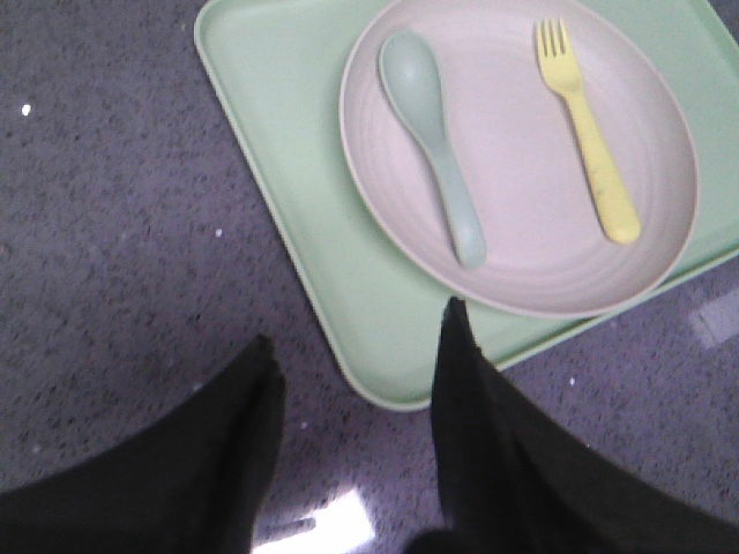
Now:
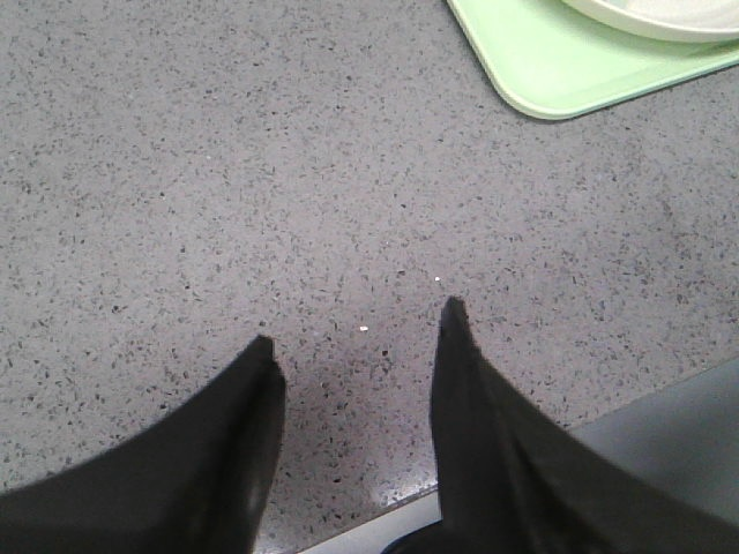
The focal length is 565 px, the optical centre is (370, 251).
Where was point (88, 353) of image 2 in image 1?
out of view
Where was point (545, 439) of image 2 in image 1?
on the gripper
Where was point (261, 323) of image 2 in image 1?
out of view
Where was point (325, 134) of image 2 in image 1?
hidden
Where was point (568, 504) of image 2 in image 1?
on the gripper
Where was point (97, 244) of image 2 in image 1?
out of view
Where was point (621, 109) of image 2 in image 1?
hidden
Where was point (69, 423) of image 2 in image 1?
out of view
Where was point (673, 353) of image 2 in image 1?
out of view
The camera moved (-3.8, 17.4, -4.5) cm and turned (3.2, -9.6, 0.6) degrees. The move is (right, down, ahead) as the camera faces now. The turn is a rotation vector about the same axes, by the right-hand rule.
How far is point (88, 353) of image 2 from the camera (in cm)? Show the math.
Match in image 1: out of view, so can't triangulate
Depth by eye ≈ 25.9 cm
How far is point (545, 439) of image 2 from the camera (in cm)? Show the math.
Match in image 1: it moves with the camera, so can't triangulate
Depth by eye ≈ 8.0 cm
